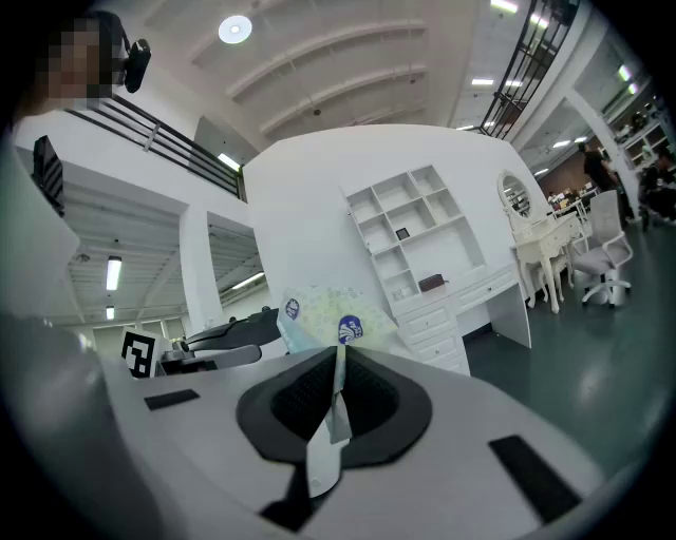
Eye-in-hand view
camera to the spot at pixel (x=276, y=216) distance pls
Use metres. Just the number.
2.041
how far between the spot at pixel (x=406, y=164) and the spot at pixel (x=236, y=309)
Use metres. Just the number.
4.853
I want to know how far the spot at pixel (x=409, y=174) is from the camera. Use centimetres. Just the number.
141.2
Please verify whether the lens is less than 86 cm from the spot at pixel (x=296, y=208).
no
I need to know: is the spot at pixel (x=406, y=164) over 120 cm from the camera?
yes
